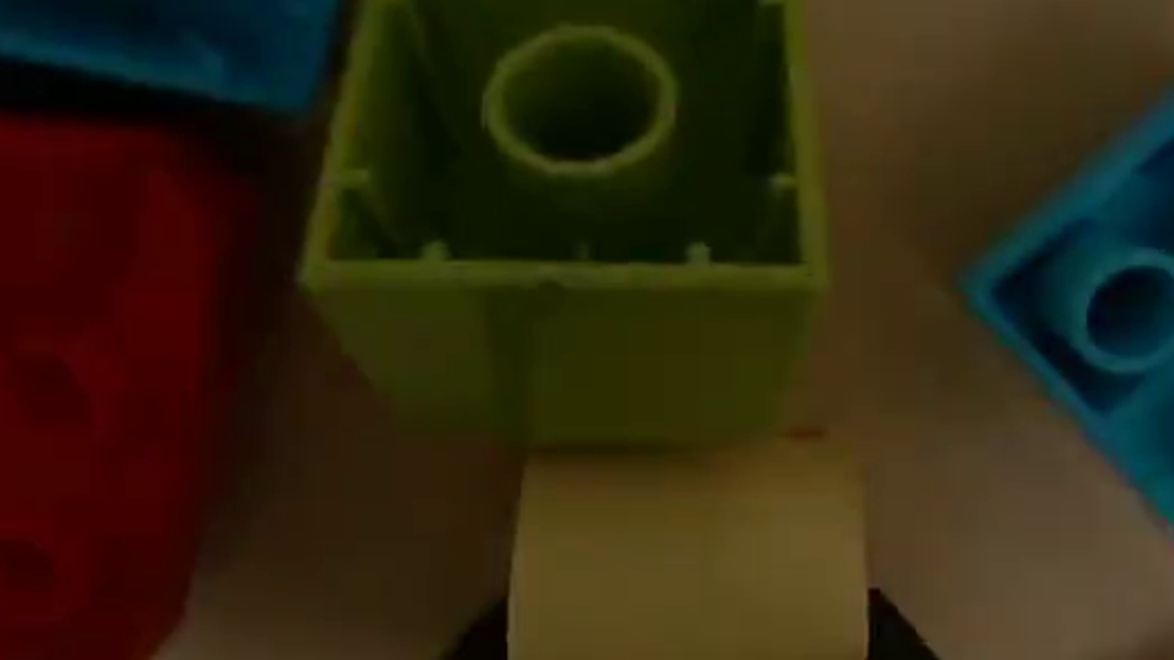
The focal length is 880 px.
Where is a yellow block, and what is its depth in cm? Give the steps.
Position in the image: (688, 566)
Edges: (508, 646), (867, 646)
Size in pixels = 867 - 508 = 359 px
Real size ≈ 3.0 cm
Distance from the camera = focal length · real size / size in pixels = 880 · 3.0 / 359 = 7.4 cm
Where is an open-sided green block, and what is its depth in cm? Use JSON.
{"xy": [564, 322], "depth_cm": 5.4}
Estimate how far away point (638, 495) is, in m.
0.076
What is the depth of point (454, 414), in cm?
6.7
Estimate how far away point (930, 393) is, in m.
0.088
